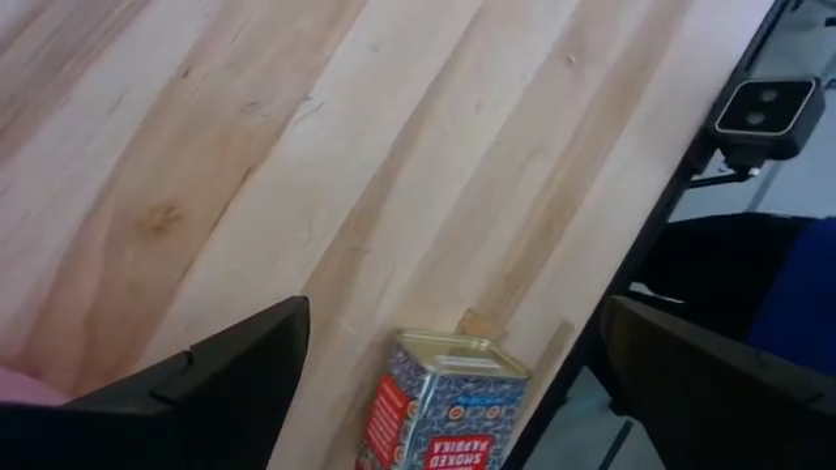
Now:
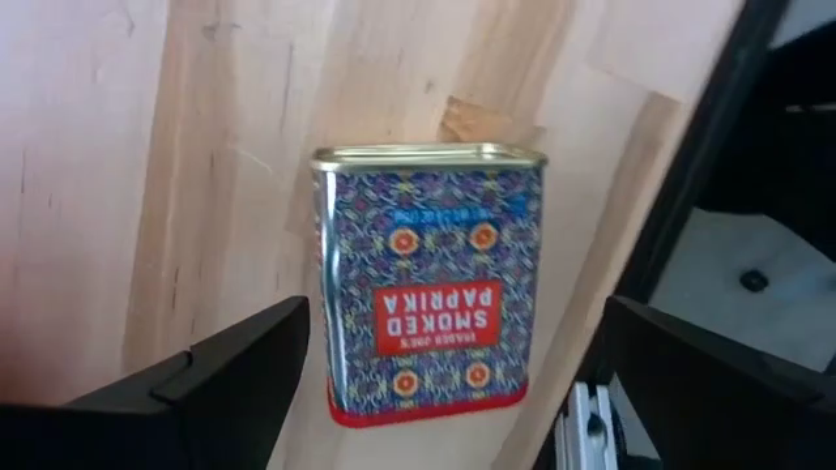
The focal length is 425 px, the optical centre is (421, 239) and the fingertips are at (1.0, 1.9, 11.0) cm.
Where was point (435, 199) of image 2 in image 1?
[480, 392]
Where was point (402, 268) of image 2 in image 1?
[450, 426]
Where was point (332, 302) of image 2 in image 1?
[410, 444]
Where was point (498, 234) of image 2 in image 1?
[499, 411]
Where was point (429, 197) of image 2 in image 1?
[477, 391]
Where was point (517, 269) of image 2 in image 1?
[503, 431]
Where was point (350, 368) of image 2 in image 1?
out of view
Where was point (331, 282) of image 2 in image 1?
[413, 433]
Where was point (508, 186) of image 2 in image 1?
[513, 387]
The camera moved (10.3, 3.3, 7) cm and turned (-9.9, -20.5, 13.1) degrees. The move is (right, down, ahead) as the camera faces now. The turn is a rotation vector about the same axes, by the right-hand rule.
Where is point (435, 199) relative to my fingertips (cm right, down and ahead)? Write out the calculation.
Match in image 1: (480, 392)
Lens distortion: small
Corrected for the turn = (480, 392) rotated by (9.9, 20.5, -13.1) degrees = (673, 291)
Disparity in x = 673 − 435 = 238 px
Pixels from centre = 673 − 421 = 252 px
Depth = (focal length × move right − pixels from centre × move ahead) / disparity = (425 × 10.3 − 252 × 7) / 238 = (4377.5 − 1764) / 238 = 2613.5 / 238 = 11.0 cm
Right of the camera = (x − centre x) × depth / focal length = (435 − 421) × 11.0 / 425 = 0.4 cm
Down from the camera = (y − centre y) × depth / focal length = (199 − 239) × 11.0 / 425 = -1.0 cm
From the fingertips = (right, down, depth) − fingertips = (0.4, -1.0, 11.0) − (1.0, 1.9, 11.0) = (-0.6, -2.9, 0.0) cm
Between the fingers? no
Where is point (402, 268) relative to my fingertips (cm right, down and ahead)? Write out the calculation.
Match in image 1: (450, 426)
Lens distortion: small
Corrected for the turn = (450, 426) rotated by (9.9, 20.5, -13.1) degrees = (643, 329)
Disparity in x = 643 − 402 = 241 px
Pixels from centre = 643 − 421 = 222 px
Depth = (focal length × move right − pixels from centre × move ahead) / disparity = (425 × 10.3 − 222 × 7) / 241 = (4377.5 − 1554) / 241 = 2823.5 / 241 = 11.7 cm
Right of the camera = (x − centre x) × depth / focal length = (402 − 421) × 11.7 / 425 = -0.5 cm
Down from the camera = (y − centre y) × depth / focal length = (268 − 239) × 11.7 / 425 = 0.8 cm
From the fingertips = (right, down, depth) − fingertips = (-0.5, 0.8, 11.7) − (1.0, 1.9, 11.0) = (-1.5, -1.1, 0.7) cm
Between the fingers? maybe
